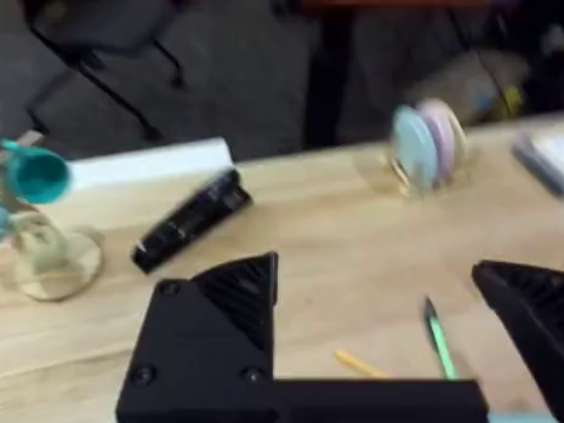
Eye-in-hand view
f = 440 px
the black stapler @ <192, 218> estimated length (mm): 177
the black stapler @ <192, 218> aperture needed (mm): 51
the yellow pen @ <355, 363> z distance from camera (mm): 495
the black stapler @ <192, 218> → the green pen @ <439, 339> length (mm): 340
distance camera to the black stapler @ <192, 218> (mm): 588
